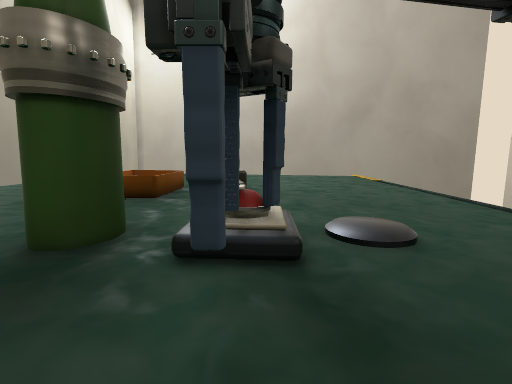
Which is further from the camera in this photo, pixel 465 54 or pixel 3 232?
pixel 465 54

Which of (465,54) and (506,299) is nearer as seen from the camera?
(506,299)

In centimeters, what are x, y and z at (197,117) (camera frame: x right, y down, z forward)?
(-2.7, -3.5, 13.5)

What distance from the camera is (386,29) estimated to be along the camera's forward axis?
2.05m

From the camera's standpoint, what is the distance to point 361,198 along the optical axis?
600 millimetres

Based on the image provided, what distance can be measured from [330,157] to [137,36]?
5.536ft

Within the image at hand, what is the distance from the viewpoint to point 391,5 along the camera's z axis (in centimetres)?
202.7

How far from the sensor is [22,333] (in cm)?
13.9

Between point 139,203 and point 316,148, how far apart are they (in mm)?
1824

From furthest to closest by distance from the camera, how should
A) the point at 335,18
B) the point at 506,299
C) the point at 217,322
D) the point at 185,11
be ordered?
the point at 335,18 → the point at 506,299 → the point at 217,322 → the point at 185,11

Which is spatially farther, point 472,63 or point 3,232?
point 472,63

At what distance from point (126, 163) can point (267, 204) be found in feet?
6.61

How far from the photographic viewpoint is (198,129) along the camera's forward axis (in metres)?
0.14

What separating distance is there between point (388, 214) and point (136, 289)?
1.234 ft

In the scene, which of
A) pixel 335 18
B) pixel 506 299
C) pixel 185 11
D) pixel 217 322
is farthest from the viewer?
pixel 335 18

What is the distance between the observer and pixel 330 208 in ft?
1.58

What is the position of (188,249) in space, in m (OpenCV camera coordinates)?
(-0.055, 0.047, 0.234)

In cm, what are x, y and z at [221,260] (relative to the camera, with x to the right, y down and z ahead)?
(-2.9, 5.7, 23.8)

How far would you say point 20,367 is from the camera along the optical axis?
11.7 centimetres

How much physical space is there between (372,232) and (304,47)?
211.4cm

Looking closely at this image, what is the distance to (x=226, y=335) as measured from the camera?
0.456ft

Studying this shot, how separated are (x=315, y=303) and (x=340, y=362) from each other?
0.05 m

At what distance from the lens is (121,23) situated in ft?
6.38
